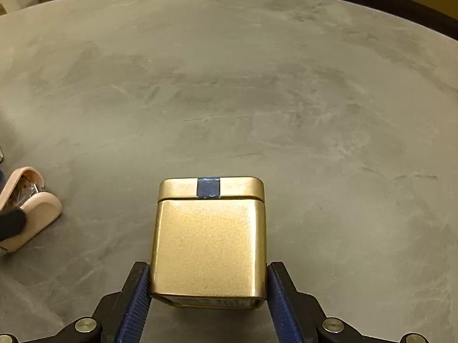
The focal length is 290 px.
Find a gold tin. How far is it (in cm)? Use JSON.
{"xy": [210, 240], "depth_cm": 11.5}
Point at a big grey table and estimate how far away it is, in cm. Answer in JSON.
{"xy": [257, 80], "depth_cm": 22.1}
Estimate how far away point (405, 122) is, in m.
0.185
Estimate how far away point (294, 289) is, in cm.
9.8
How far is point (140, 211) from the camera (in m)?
0.178
